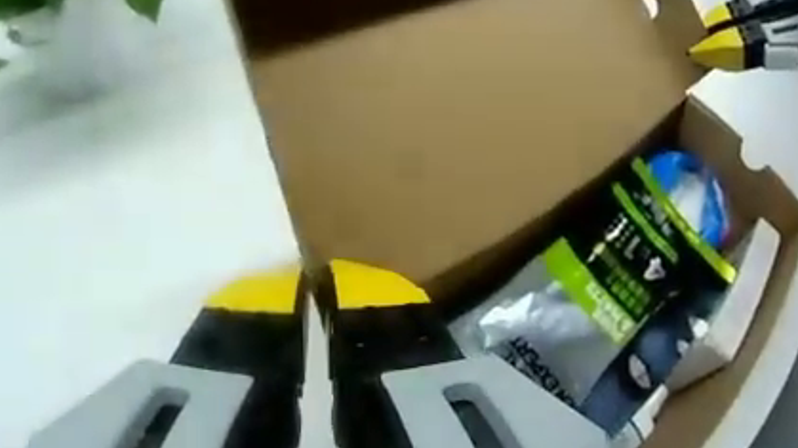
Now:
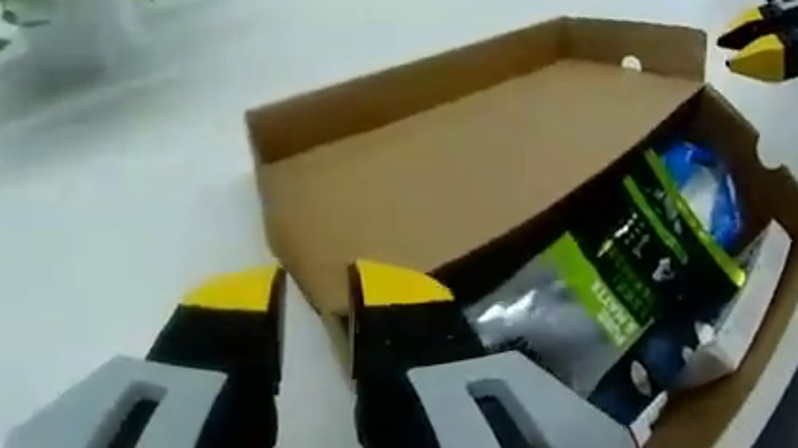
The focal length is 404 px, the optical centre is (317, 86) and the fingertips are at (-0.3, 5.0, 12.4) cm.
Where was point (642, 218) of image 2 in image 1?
[632, 222]
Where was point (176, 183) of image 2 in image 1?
[179, 201]
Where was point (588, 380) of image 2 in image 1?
[588, 375]
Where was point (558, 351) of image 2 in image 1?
[557, 349]
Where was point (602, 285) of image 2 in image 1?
[597, 285]
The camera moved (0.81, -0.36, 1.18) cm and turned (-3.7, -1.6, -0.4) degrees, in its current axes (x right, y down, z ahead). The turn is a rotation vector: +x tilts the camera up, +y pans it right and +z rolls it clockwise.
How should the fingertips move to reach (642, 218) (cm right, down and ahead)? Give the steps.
Match in image 1: (632, 222)
Lens distortion: too large to triangulate
Depth ~ 15.9 cm
Right of the camera ~ 17.9 cm
Down from the camera ~ 7.2 cm
From the fingertips = (right, down, depth) - fingertips = (17.9, 7.2, 15.9) - (-0.3, 5.0, 12.4) = (18.2, 2.2, 3.5) cm
Would the fingertips close on that exact spot? no
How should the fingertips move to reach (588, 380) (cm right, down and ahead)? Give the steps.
Match in image 1: (588, 375)
Lens distortion: noticeable, but triangulation still works here
Corrected for the turn = (588, 375) rotated by (3.7, 1.6, 0.4) degrees = (591, 344)
Parallax in y = 344 - 380 = -36 px
Pixels from centre = 344 - 86 = 258 px
Depth = (focal length * move down - pixels from centre * move ahead) / parallax = (404 * (-0.36) - 258 * 1.18) / (-36) = (-145.44 - 304.44) / (-36) = -449.88 / (-36) = 12.5 cm
Right of the camera ~ 13.5 cm
Down from the camera ~ 14.7 cm
From the fingertips = (right, down, depth) - fingertips = (13.5, 14.7, 12.5) - (-0.3, 5.0, 12.4) = (13.8, 9.7, 0.1) cm
Would the fingertips close on that exact spot? no
